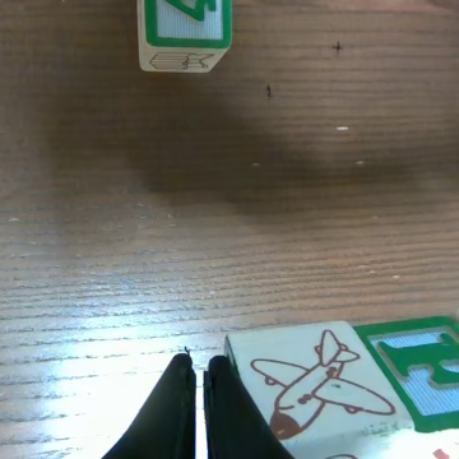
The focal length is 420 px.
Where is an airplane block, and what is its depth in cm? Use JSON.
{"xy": [186, 26], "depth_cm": 13.7}
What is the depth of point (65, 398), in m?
0.171
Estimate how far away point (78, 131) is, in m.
0.163
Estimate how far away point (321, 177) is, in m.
0.187
